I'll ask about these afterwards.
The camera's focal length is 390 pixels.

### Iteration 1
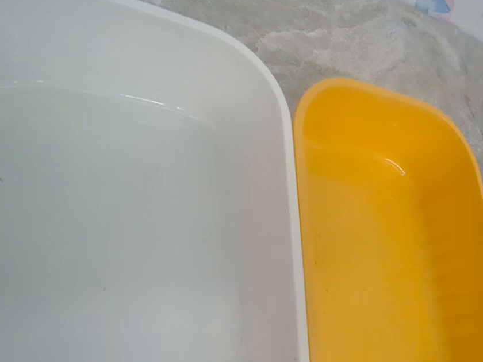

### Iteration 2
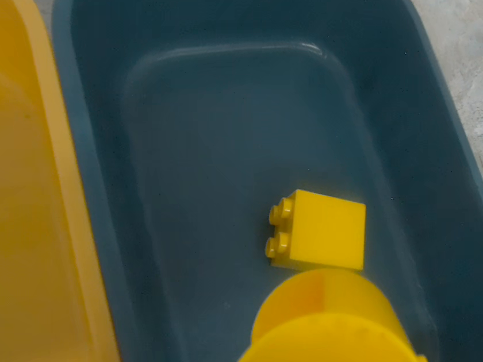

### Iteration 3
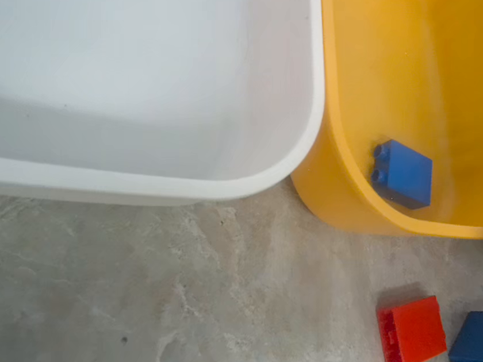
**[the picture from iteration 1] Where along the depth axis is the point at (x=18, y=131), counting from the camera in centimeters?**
23.6

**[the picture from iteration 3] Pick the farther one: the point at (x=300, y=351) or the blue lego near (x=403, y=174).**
blue lego near (x=403, y=174)

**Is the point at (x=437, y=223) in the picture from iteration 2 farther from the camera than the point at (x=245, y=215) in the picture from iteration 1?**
no

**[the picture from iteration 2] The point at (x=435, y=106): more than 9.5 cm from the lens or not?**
yes

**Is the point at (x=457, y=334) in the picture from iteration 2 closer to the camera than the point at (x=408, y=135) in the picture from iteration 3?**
yes

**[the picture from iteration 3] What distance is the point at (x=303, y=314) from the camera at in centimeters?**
20.1

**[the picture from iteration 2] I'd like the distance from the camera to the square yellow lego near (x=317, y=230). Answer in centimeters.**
18.0

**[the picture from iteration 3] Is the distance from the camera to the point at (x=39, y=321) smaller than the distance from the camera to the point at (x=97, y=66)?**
yes

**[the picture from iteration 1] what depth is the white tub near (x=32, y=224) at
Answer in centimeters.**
22.3

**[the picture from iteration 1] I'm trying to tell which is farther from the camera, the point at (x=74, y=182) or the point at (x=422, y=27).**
point at (x=422, y=27)

